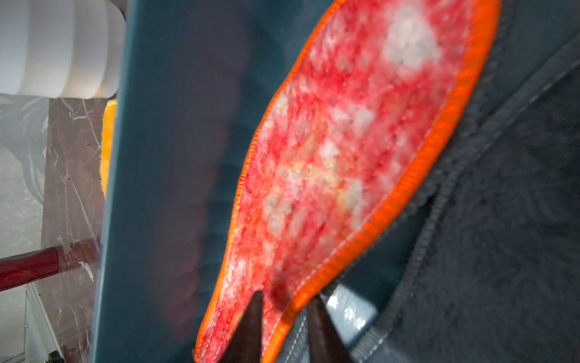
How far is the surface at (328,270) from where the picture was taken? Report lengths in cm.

Approx. 8.3 centimeters.

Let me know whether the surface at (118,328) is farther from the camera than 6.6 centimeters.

Yes.

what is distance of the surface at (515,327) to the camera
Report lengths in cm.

Approx. 6.6 centimeters.

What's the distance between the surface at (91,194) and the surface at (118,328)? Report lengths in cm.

Approx. 25.1 centimeters.

